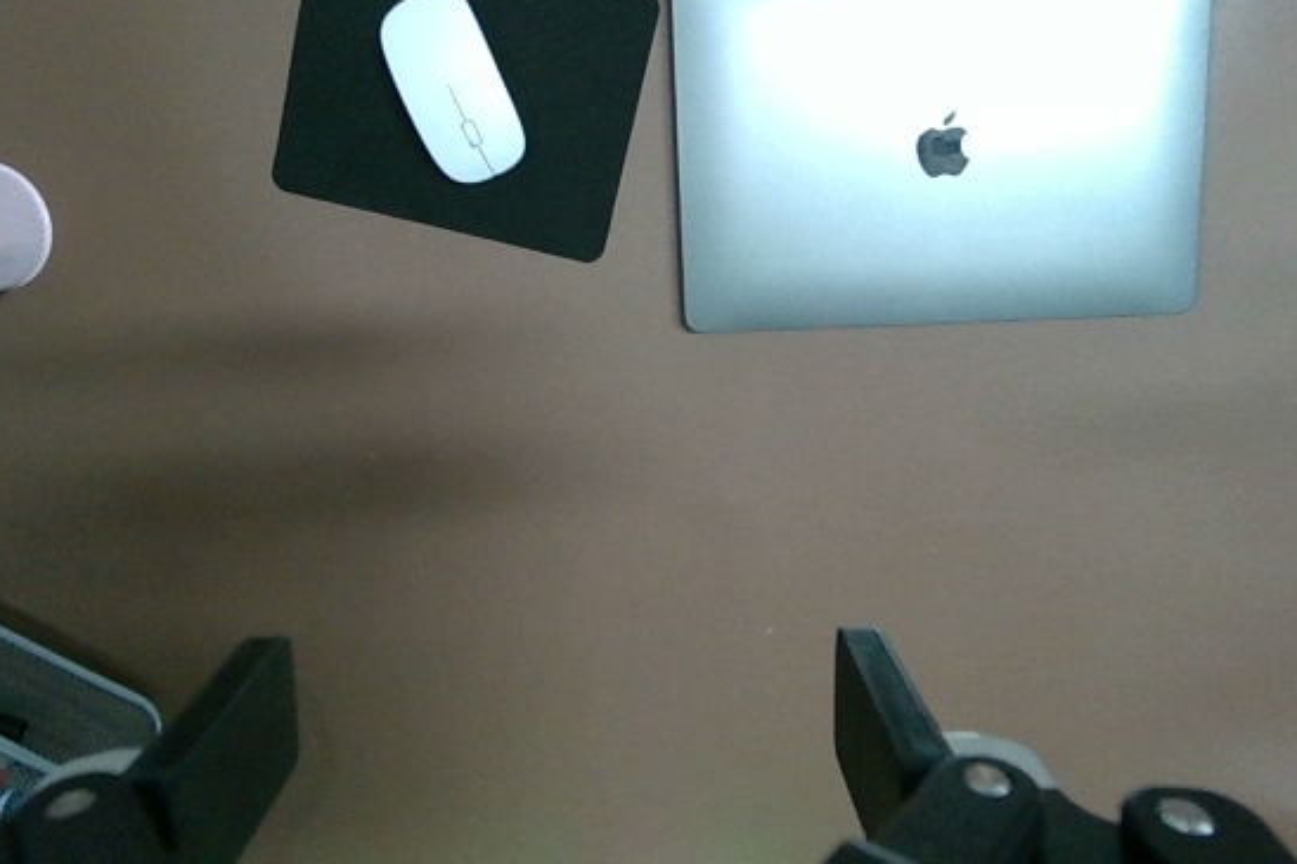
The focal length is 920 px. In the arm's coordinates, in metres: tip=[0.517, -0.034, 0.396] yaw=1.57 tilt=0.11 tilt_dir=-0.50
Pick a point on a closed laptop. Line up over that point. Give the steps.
Closed laptop: at (945, 136)
Spot straight below the gripper: (646, 287)
Gap right in the picture ~ 0.173 m
Gap up in the picture ~ 0.087 m
Picture right, in the arm's axes = (cos(yaw), sin(yaw)) = (cos(1.57), sin(1.57)) = (0.001, 1.000)
Picture up, in the arm's axes = (-sin(yaw), cos(yaw)) = (-1.000, 0.001)
Move = gap right * picture right + gap up * picture up = 0.173 * (0.001, 1.000) + 0.087 * (-1.000, 0.001) = (-0.087, 0.173) m
Target = tip + move = (0.517, -0.034) + (-0.087, 0.173) = (0.430, 0.139) m
Length of the move = sqrt((-0.087)**2 + 0.173**2) = 0.194 m
Lined up before the move (within 0.02 m)? 0.194 >= 0.02, so no
